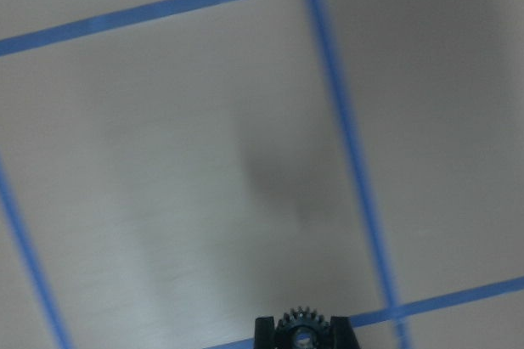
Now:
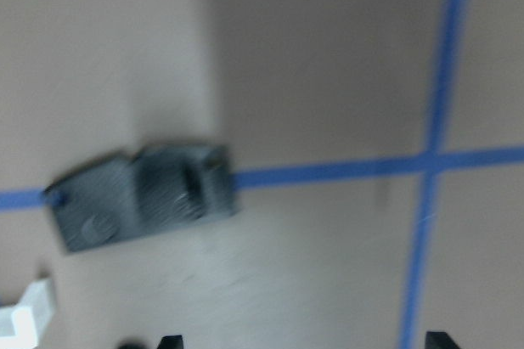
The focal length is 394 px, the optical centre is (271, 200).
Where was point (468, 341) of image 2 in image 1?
out of view
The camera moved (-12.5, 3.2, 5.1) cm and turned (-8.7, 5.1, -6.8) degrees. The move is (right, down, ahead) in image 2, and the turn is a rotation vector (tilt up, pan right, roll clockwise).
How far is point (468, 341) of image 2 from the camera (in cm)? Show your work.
Match in image 1: out of view, so can't triangulate
Depth ~ 27.6 cm
